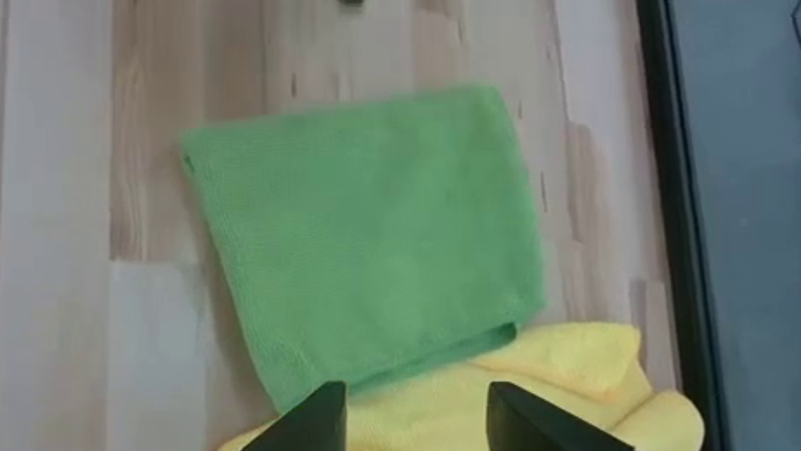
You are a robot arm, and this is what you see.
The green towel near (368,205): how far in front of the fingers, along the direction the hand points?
approx. 22.7 cm
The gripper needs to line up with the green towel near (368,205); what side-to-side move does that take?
1.0 cm left
